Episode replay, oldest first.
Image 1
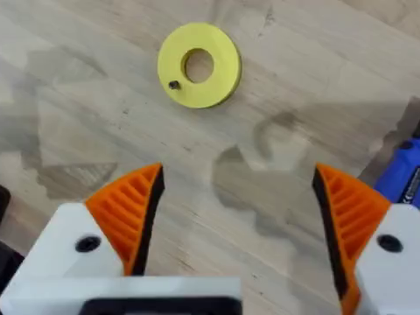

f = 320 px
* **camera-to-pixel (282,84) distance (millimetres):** 340
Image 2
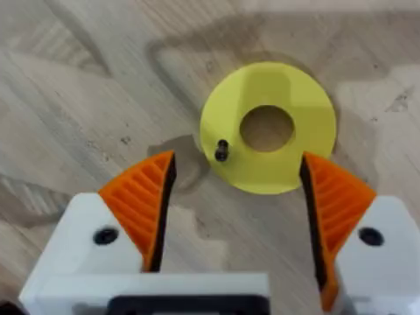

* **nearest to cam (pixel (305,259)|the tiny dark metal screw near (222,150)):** tiny dark metal screw near (222,150)
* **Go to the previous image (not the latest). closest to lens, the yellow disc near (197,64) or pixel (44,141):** yellow disc near (197,64)
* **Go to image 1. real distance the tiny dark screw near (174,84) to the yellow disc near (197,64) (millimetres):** 37
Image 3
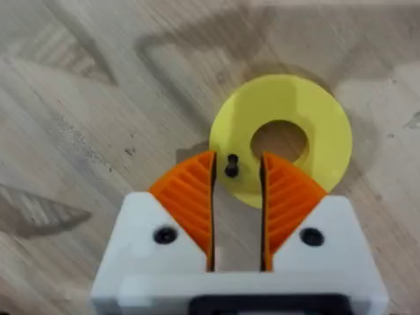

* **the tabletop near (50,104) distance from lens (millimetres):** 227
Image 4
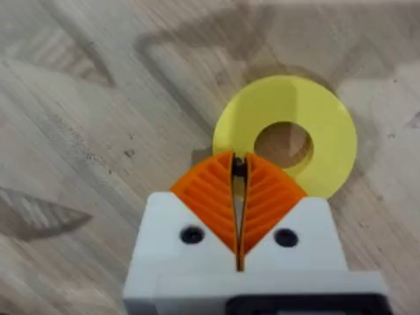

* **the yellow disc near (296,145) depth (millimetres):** 212
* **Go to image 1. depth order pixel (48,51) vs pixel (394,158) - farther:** pixel (48,51)
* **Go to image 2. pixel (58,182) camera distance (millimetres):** 260
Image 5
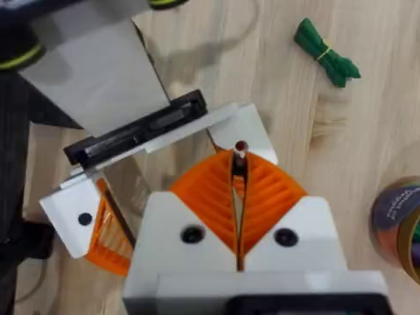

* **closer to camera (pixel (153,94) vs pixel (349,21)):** pixel (153,94)
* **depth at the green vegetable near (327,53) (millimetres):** 400
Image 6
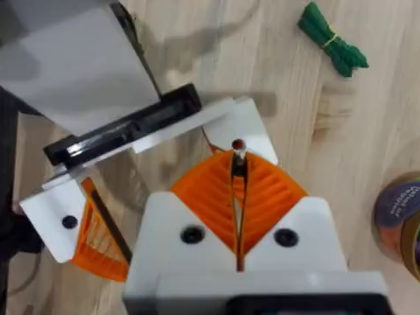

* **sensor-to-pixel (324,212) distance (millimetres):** 129
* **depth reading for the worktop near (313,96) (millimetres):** 406
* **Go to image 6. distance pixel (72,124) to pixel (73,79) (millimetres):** 37
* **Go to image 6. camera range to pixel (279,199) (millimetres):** 141
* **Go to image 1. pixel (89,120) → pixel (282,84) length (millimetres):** 232
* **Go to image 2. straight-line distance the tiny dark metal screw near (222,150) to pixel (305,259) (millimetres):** 122
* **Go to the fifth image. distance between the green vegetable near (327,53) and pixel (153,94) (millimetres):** 287
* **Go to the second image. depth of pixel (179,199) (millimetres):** 251
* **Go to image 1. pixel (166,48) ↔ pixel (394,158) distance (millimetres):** 259
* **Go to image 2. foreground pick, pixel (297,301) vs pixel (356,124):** pixel (356,124)
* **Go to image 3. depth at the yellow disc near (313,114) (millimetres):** 204
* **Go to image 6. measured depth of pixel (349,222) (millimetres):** 440
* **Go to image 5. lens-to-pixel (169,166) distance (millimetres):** 424
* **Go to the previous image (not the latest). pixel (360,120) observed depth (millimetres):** 437
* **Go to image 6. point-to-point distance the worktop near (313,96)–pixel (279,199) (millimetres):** 301
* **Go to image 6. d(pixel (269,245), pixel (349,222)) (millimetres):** 374
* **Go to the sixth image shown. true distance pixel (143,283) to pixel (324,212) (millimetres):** 74
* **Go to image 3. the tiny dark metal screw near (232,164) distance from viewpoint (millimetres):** 202
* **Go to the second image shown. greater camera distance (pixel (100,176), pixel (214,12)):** pixel (100,176)
